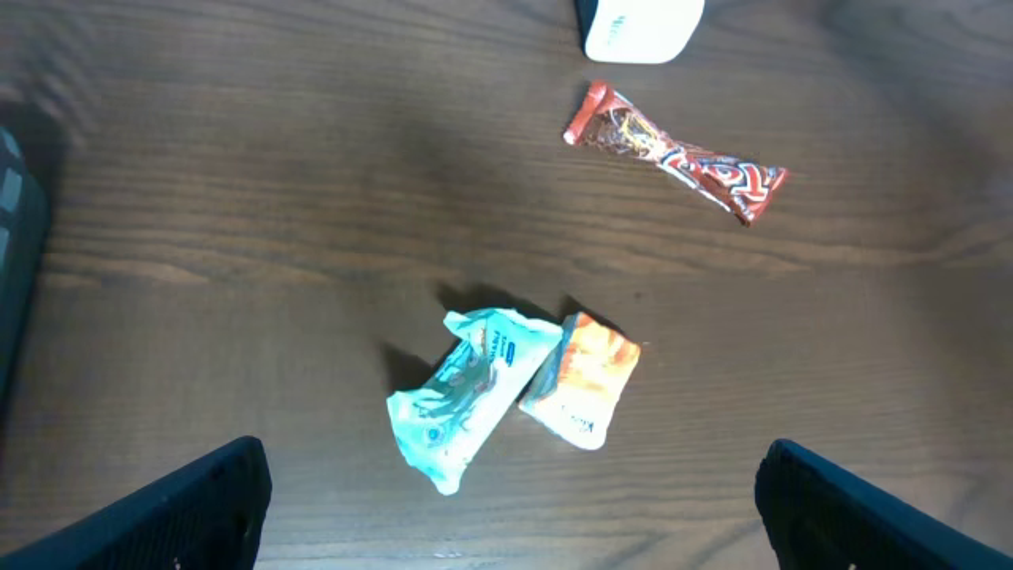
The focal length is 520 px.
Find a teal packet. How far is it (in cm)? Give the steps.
Position in the image: (445, 414)
Edge pixels: (409, 464), (514, 310)
Size in pixels = √((514 − 409)² + (464 − 310)²) = 186 px
True size ≈ 10.9 cm
Distance = focal length × true size ÷ size in pixels = 520 × 10.9 ÷ 186 = 30.5 cm
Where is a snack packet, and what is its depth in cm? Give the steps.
Position in the image: (578, 382)
Edge pixels: (556, 433), (612, 330)
Size in pixels = √((612 − 556)² + (433 − 330)²) = 117 px
True size ≈ 7.5 cm
Distance = focal length × true size ÷ size in pixels = 520 × 7.5 ÷ 117 = 33.3 cm
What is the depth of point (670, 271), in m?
0.394
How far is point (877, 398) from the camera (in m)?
0.405
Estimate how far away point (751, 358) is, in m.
0.390
